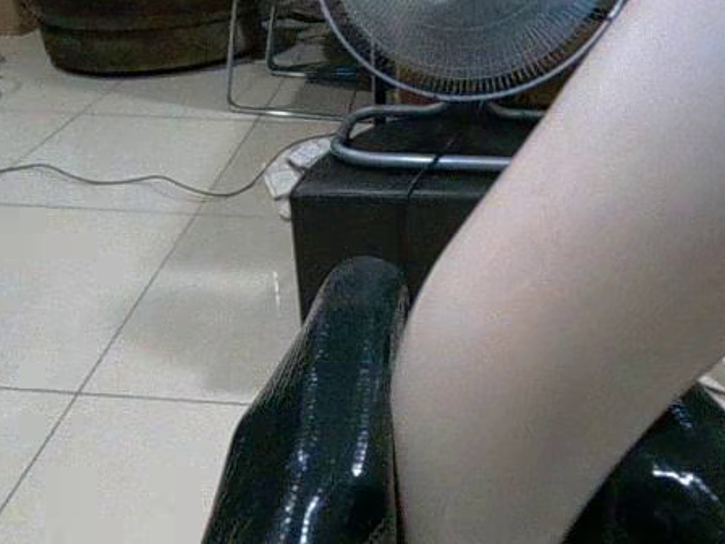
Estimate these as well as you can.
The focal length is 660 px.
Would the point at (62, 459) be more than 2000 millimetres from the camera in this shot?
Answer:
Nope
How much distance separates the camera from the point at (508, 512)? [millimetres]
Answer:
Around 62 millimetres
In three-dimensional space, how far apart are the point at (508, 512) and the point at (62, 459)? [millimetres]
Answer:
Around 946 millimetres
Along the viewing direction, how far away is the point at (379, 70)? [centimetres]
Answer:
Around 86.4 centimetres
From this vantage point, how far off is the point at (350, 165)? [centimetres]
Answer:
Around 89.6 centimetres
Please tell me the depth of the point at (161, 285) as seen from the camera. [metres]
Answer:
Around 1.169 metres
